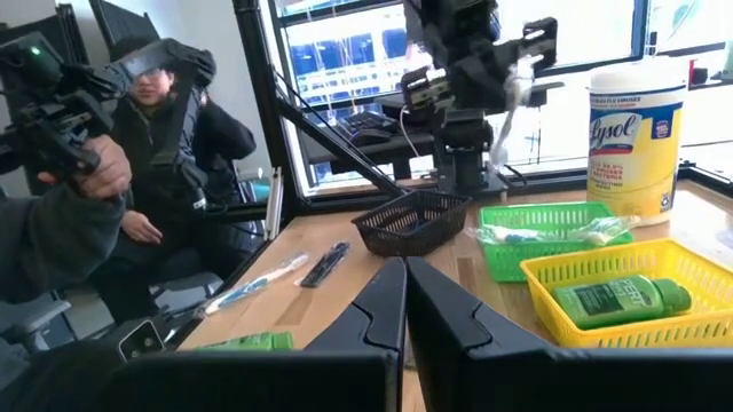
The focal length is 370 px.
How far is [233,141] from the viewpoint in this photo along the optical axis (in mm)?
948

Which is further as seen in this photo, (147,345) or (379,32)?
(379,32)

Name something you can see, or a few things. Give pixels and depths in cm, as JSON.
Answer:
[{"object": "person", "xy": [160, 149], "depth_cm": 77.5}]

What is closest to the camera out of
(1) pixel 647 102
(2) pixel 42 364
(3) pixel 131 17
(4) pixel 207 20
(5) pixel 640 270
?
(5) pixel 640 270

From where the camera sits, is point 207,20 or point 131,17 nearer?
point 131,17

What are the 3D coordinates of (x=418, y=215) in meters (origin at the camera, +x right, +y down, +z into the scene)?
(0.077, 0.016, 0.642)

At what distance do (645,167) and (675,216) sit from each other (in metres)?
0.104

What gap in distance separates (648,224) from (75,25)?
283.0 centimetres

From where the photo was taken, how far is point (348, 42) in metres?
3.102

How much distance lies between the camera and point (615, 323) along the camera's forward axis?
30.2 centimetres

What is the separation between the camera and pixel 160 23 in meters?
2.671

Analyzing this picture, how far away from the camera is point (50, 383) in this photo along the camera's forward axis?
57.3 cm

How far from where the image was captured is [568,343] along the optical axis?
0.980 feet

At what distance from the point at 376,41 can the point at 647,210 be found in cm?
291.9

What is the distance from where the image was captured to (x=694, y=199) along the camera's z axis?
0.557m

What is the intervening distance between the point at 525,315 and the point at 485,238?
87 millimetres

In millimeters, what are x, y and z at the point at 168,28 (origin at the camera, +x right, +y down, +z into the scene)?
(-1529, -1329, 2752)

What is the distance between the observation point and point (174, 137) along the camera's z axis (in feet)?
2.535
